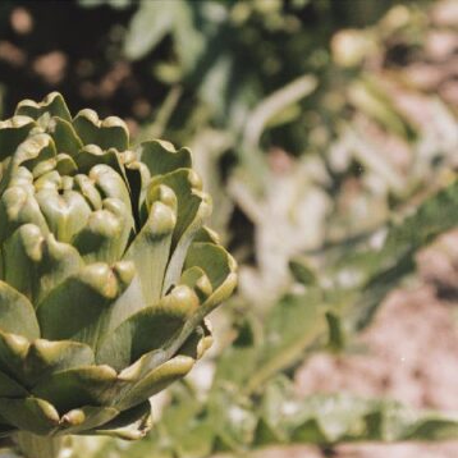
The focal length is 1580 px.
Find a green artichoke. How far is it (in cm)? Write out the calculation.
Location: (60, 273)
Endpoints: (7, 434), (111, 117)
Size in the image = sqrt((111 - 7)**2 + (434 - 117)**2) = 334 px
Real size ~ 10.2 cm
Depth = focal length * real size / size in the image = 1580 * 10.2 / 334 = 48.3 cm
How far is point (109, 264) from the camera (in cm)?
47.7
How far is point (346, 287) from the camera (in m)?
0.696
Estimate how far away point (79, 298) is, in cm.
47.3
